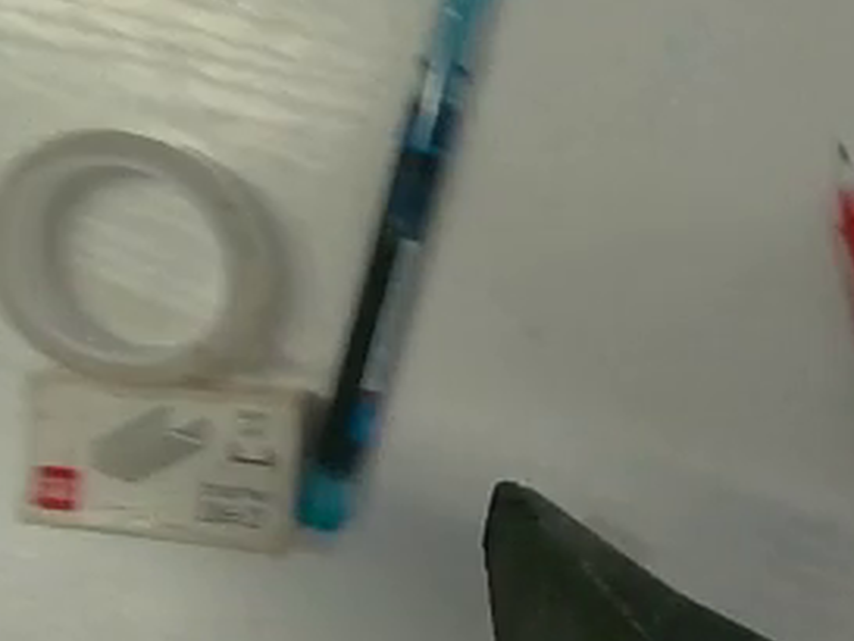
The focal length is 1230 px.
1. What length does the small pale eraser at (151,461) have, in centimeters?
5.2
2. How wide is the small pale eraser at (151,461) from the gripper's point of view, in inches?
1.1
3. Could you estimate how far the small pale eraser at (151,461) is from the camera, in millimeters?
235
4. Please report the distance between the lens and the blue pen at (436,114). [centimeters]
23.3
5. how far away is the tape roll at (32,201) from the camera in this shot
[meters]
0.239
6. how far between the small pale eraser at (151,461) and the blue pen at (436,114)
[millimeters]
85
